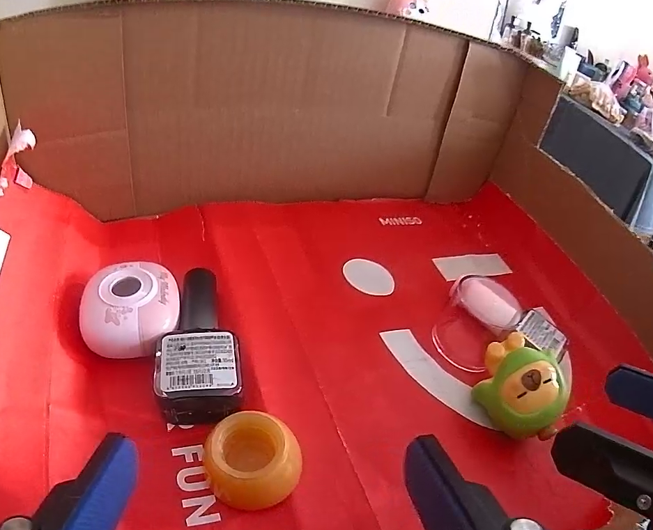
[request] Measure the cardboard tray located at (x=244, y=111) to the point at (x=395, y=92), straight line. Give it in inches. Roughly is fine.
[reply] 4 in
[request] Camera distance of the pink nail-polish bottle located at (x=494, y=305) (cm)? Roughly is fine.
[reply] 24 cm
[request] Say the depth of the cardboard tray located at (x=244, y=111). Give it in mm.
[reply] 240 mm
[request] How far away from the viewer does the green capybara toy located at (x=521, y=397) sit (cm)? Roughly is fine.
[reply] 17 cm
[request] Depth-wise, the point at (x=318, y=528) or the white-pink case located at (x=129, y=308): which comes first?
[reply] The point at (x=318, y=528)
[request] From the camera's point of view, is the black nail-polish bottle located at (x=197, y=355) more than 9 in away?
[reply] No
